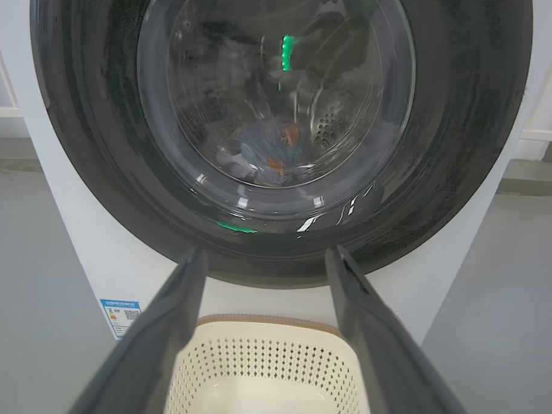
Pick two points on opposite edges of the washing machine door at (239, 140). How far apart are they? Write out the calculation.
Actual size ≈ 44.5 cm
Endpoints: (59, 140), (506, 140)
Size in pixels = 506 - 59 = 447 px
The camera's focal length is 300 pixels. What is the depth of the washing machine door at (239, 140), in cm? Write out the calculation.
Distance = focal length * actual size / size in pixels = 300 * 44.5 / 447 = 29.9 cm
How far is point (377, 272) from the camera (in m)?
0.429
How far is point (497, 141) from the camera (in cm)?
28.1
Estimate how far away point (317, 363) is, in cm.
46.6
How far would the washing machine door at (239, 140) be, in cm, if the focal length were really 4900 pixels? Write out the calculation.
Distance = focal length * actual size / size in pixels = 4900 * 44.5 / 447 = 487.8 cm
